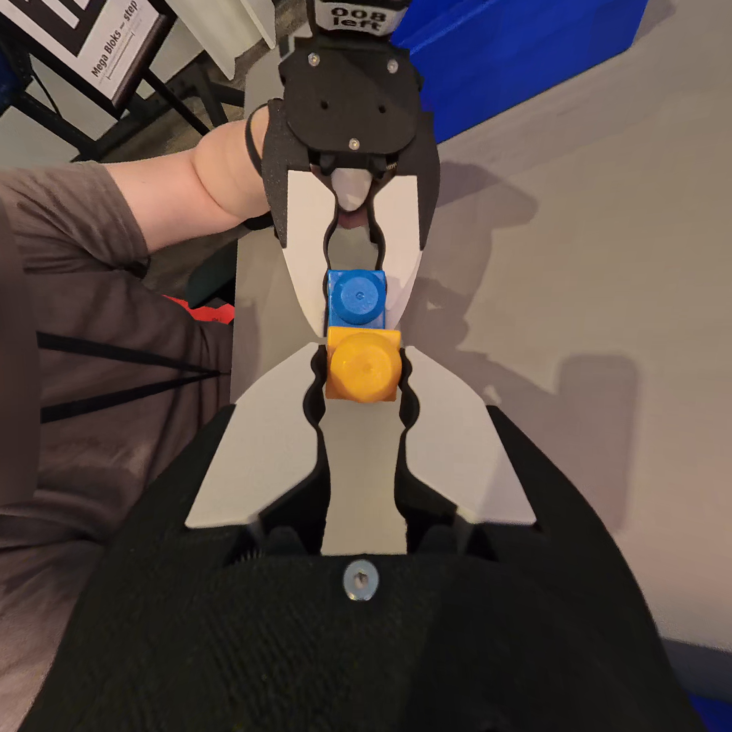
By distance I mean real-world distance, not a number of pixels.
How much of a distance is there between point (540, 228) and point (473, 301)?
0.08 metres

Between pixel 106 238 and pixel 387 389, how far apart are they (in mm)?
422

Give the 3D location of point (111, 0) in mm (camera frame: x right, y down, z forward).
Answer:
(-480, -691, 581)

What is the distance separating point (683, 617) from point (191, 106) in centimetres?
305.7

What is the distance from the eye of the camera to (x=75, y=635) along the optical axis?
0.155ft

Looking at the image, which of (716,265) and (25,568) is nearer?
(716,265)

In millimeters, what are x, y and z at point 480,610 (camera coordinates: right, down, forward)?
(17, 37, 47)

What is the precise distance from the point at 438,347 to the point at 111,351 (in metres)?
0.36

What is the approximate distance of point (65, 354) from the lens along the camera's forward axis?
1.062ft

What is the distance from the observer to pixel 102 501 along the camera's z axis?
312 millimetres

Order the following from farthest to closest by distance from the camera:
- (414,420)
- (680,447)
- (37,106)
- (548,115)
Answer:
(37,106)
(548,115)
(680,447)
(414,420)

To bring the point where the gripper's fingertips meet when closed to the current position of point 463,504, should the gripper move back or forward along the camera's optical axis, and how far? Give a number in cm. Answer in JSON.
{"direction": "back", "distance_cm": 7.9}

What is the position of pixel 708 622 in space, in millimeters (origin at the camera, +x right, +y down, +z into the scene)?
(204, 153, 183)

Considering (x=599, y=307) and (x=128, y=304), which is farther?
(x=128, y=304)

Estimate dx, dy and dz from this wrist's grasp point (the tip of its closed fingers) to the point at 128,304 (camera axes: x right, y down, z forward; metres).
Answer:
(-0.296, -0.071, 0.240)

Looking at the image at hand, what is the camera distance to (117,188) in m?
0.34

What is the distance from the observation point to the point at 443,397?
0.10 meters

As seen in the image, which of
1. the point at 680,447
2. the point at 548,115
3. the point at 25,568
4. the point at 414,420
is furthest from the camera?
the point at 548,115

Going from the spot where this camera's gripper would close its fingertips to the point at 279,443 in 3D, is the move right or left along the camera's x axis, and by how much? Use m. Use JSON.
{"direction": "left", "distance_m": 0.021}

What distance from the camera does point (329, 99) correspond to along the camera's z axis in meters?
0.16

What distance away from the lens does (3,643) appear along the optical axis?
21.2 cm

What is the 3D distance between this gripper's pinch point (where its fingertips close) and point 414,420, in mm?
60

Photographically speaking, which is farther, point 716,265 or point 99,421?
point 99,421

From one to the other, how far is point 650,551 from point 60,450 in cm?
49.5

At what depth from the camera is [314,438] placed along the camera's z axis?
82 mm

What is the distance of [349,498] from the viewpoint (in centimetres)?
30.0

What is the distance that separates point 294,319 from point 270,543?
34.4 centimetres
